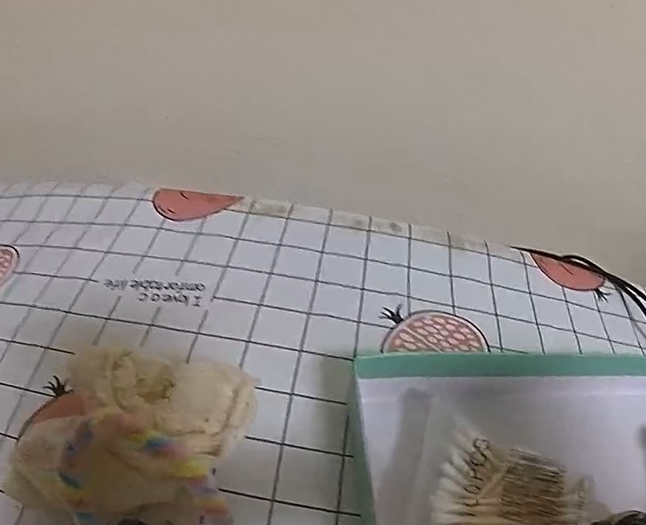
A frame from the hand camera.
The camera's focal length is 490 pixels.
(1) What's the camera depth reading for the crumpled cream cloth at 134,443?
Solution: Its depth is about 145 mm.
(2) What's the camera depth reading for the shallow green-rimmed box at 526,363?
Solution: Its depth is about 237 mm.
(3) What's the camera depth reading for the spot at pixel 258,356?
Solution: Its depth is about 257 mm.
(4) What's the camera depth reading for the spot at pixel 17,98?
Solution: Its depth is about 390 mm.
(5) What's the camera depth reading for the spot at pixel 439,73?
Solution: Its depth is about 345 mm.
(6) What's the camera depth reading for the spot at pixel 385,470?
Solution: Its depth is about 205 mm.
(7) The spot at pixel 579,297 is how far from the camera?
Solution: 326 mm.
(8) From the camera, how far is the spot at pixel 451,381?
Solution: Estimated at 235 mm.
